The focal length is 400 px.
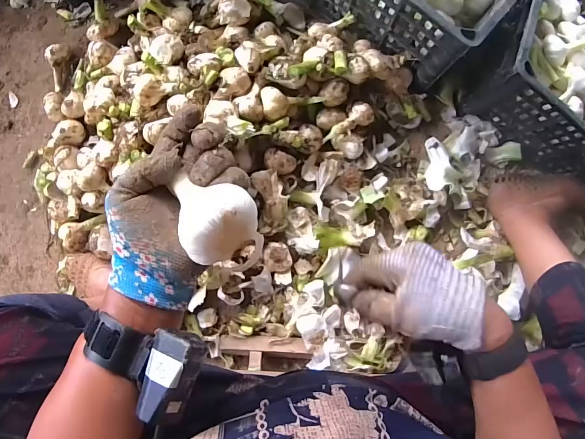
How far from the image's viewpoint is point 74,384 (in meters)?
0.241

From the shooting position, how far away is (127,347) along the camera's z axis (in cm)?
25.3

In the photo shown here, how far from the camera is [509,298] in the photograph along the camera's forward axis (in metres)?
0.606

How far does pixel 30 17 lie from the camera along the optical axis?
0.640m

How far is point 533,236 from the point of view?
56.6 centimetres

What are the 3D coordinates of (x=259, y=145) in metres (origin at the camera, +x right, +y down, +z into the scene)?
(-0.050, -0.116, 0.616)

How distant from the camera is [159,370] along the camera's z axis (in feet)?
0.795

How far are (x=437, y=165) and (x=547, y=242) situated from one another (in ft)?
0.726

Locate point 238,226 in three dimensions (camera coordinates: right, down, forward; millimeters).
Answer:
(-34, 4, 250)

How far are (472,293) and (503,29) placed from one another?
546 millimetres

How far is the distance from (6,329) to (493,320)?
40.3 centimetres

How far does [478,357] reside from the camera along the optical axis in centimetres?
28.8

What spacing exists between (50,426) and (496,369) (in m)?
0.353

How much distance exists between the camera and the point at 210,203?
0.247m

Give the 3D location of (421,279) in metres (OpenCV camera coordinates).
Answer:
(0.099, 0.043, 0.292)

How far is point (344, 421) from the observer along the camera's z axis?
0.270 m
